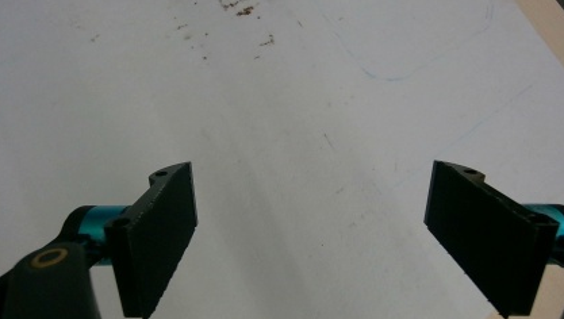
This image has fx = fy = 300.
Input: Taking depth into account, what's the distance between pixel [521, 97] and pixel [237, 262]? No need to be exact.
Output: ~296 millimeters
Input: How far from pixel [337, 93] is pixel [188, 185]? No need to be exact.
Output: ~177 millimeters
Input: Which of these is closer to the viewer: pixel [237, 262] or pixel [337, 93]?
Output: Pixel [237, 262]
